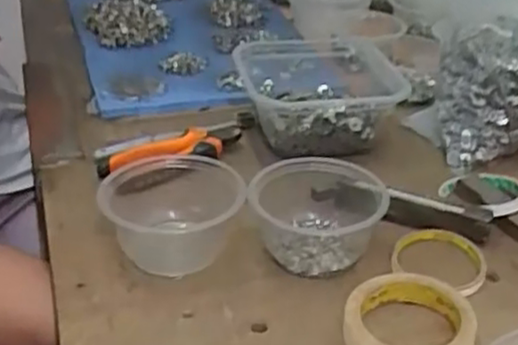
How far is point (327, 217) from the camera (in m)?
0.589
